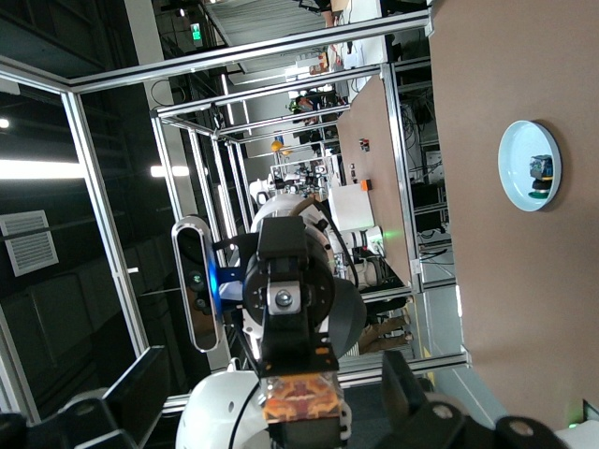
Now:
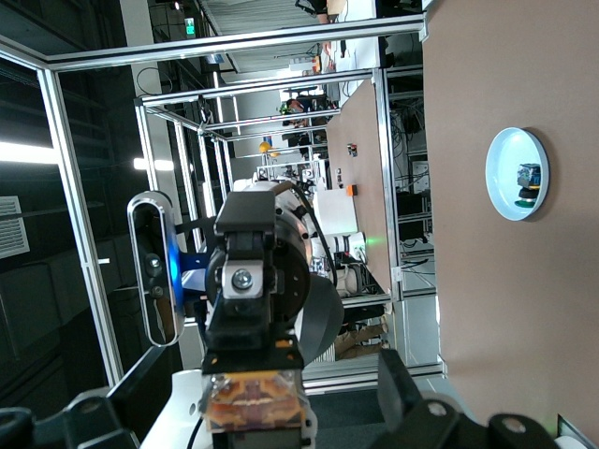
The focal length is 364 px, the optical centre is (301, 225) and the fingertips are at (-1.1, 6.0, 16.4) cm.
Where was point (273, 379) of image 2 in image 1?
[316, 379]
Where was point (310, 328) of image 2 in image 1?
[335, 327]
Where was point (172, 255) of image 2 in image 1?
[211, 271]
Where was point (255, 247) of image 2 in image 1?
[291, 269]
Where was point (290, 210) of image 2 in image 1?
[313, 224]
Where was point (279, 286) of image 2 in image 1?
[312, 300]
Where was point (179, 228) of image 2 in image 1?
[216, 246]
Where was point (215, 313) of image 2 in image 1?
[265, 328]
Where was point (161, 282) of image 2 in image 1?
[203, 296]
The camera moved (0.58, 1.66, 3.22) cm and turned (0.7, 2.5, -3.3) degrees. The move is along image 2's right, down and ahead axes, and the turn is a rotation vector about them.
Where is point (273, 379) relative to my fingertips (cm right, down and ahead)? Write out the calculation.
Match in image 1: (316, 379)
Lens distortion: small
Corrected for the turn = (316, 379) rotated by (-0.7, -2.5, 3.3) degrees = (291, 384)
Disparity in x = 291 - 273 = 18 px
Pixels from centre = 291 - 301 = -10 px
Depth = (focal length * move right - pixels from centre * move ahead) / disparity = (364 * 0.58 - (-10) * 3.22) / 18 = (211.12 - (-32.2)) / 18 = 243.32 / 18 = 13.5 cm
Right of the camera = (x - centre x) * depth / focal length = (273 - 301) * 13.5 / 364 = -1.0 cm
Down from the camera = (y - centre y) * depth / focal length = (379 - 225) * 13.5 / 364 = 5.7 cm
From the fingertips = (right, down, depth) - fingertips = (-1.0, 5.7, 13.5) - (-1.1, 6.0, 16.4) = (0.1, -0.3, -2.9) cm
If I closed now, would that point be between the fingertips? maybe
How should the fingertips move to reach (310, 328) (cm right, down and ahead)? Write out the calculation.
Match in image 1: (335, 327)
Lens distortion: small
Corrected for the turn = (335, 327) rotated by (-0.7, -2.5, 3.3) degrees = (313, 333)
Disparity in y = 333 - 328 = 5 px, too small to triangulate
Depth by eye ~ 38.1 cm
Right of the camera = (x - centre x) * depth / focal length = (310 - 301) * 38.1 / 364 = 0.9 cm
Down from the camera = (y - centre y) * depth / focal length = (328 - 225) * 38.1 / 364 = 10.8 cm
From the fingertips = (right, down, depth) - fingertips = (0.9, 10.8, 38.1) - (-1.1, 6.0, 16.4) = (2.0, 4.8, 21.7) cm
If I closed now, would that point be between the fingertips? no
